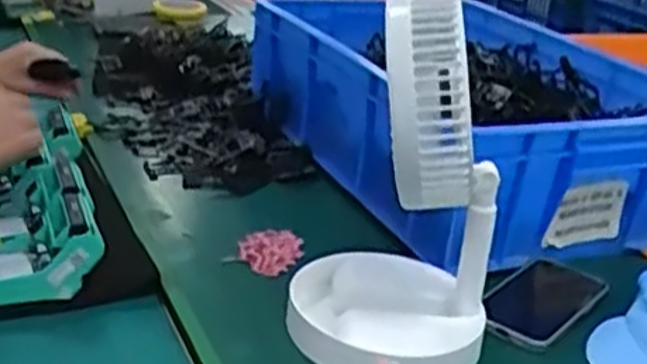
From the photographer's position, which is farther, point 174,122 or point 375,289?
point 174,122

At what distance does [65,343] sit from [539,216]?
422mm

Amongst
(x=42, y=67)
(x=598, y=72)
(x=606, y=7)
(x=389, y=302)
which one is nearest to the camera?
(x=389, y=302)

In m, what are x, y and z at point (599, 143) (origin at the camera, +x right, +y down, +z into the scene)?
(0.236, -0.033, 0.774)

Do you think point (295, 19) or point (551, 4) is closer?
point (295, 19)

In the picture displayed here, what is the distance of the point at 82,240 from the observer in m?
0.690

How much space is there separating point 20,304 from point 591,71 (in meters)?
0.651

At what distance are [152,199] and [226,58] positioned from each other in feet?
1.021

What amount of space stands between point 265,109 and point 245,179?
0.107 m

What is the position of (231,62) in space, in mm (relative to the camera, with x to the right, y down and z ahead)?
(-119, -154, 1140)

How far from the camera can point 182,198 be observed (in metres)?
0.901

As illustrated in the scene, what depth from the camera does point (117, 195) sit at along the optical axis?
856 mm

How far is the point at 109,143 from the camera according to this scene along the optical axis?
3.172 ft

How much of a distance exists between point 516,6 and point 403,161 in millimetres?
1378

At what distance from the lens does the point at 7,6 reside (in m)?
1.203

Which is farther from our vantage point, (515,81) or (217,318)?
(515,81)

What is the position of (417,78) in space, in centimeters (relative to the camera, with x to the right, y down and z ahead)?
(5.9, -6.5, 55.7)

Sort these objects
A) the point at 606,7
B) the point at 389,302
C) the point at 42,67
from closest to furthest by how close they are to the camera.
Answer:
the point at 389,302 → the point at 42,67 → the point at 606,7

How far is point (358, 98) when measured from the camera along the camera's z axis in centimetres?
88.0

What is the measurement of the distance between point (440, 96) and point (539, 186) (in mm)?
237

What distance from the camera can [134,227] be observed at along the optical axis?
2.688 ft

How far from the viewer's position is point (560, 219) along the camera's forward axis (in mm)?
824

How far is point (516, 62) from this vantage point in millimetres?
1050
